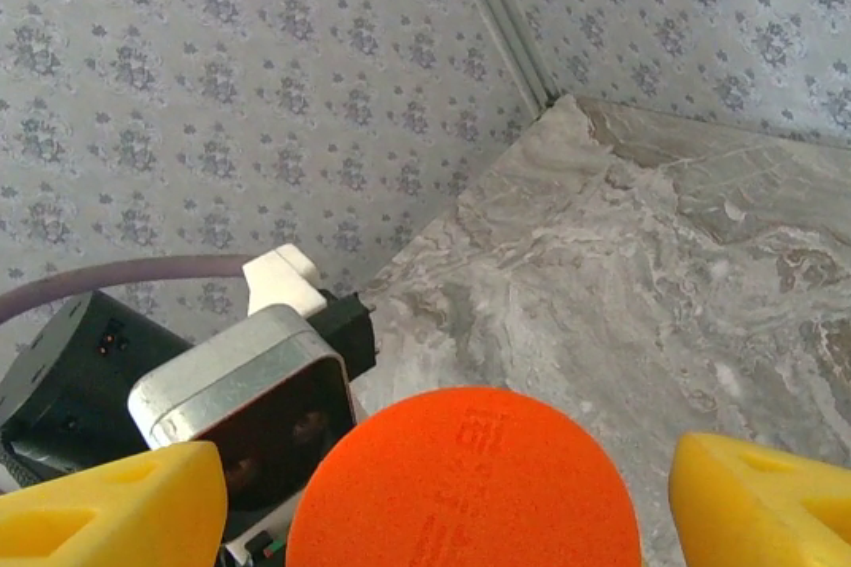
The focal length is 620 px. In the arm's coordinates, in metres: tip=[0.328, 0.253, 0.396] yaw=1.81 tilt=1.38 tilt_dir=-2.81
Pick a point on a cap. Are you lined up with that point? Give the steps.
Cap: pixel (462, 502)
Where the gripper would land, going straight down: (447, 467)
Offset right in the image: about 0.003 m
Offset up in the image: about -0.008 m
Image right, in the arm's axes = (cos(yaw), sin(yaw)) = (cos(1.81), sin(1.81)) = (-0.237, 0.972)
Image up, in the arm's axes = (-sin(yaw), cos(yaw)) = (-0.972, -0.237)
Move = offset right * image right + offset up * image up = 0.003 * (-0.237, 0.972) + (-0.008) * (-0.972, -0.237) = (0.007, 0.005) m
Goal = tip + move = (0.328, 0.253) + (0.007, 0.005) = (0.335, 0.258) m
Length of the move = sqrt(0.007^2 + 0.005^2) = 0.009 m
Lined up (within 0.02 m)? 0.009 < 0.02, so yes
